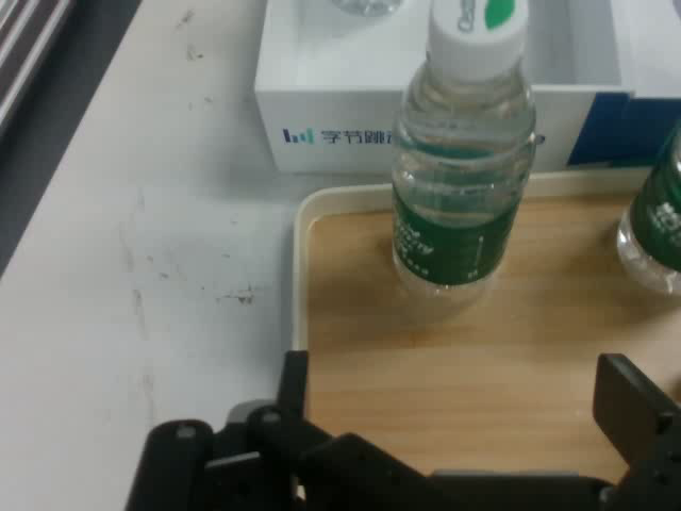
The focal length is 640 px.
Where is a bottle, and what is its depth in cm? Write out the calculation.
Position in the image: (464, 128)
Endpoints: (396, 148), (535, 152)
Apparent span = sqrt((535 - 396)^2 + (152 - 148)^2) = 139 px
True span: about 5.6 cm
Depth = focal length * true span / apparent span = 640 * 5.6 / 139 = 25.8 cm
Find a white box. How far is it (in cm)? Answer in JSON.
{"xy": [336, 69], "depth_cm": 45.1}
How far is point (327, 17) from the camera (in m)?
0.474
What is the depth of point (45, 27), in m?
0.615
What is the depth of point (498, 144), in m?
0.245
